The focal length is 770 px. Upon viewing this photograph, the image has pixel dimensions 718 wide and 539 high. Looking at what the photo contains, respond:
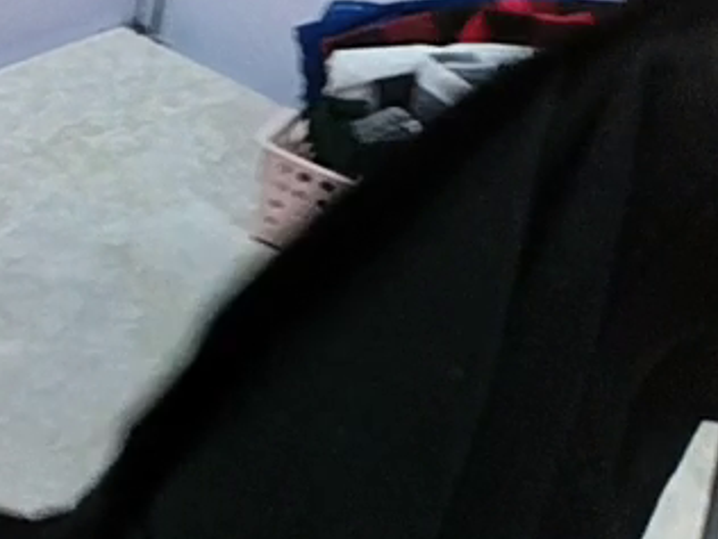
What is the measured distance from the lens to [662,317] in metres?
0.13

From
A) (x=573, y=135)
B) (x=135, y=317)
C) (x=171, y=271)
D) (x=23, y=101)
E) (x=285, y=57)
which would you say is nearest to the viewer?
(x=573, y=135)

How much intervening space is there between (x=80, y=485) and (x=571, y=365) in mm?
330

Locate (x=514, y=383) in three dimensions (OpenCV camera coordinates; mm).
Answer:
(21, 15, 104)

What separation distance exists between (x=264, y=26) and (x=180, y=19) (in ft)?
0.38

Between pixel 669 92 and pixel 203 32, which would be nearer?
pixel 669 92

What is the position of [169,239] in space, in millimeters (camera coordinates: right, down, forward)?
(-134, -21, 537)

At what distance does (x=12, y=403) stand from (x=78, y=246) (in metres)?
0.14

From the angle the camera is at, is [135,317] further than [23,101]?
No

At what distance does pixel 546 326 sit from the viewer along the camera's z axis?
0.346ft

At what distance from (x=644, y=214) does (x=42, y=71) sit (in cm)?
67.3

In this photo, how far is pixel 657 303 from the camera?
128 mm

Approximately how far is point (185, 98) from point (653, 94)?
632mm

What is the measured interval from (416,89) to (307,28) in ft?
0.35

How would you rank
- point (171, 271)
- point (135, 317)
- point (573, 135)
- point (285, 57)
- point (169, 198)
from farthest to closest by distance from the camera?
1. point (285, 57)
2. point (169, 198)
3. point (171, 271)
4. point (135, 317)
5. point (573, 135)

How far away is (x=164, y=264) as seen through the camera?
0.52 metres

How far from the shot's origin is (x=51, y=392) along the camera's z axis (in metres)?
0.41

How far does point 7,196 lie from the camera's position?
52.2 cm

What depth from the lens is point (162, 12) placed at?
842mm

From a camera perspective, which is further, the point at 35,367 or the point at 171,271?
the point at 171,271

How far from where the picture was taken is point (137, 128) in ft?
2.09

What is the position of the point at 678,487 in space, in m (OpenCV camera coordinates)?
(0.227, 0.149, 0.498)

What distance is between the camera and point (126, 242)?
1.715ft
